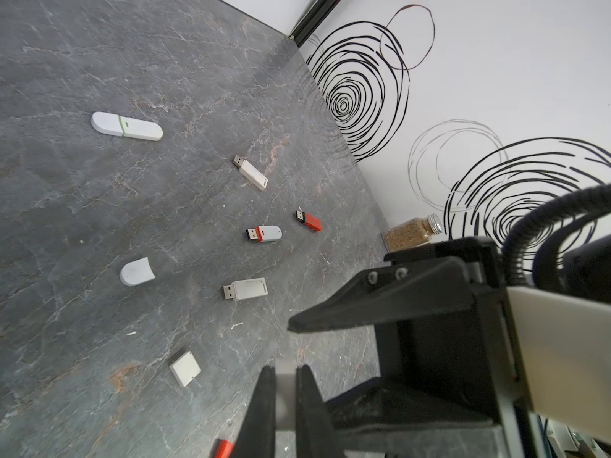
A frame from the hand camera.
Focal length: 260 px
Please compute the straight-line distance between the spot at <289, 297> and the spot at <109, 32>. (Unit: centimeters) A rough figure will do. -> 33
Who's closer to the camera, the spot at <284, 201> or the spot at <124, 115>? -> spot at <124, 115>
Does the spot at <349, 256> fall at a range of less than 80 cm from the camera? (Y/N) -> Y.
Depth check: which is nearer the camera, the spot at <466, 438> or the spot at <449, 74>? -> spot at <466, 438>
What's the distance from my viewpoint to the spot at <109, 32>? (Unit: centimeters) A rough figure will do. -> 25
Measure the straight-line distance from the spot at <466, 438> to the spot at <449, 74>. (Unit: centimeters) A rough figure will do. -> 68
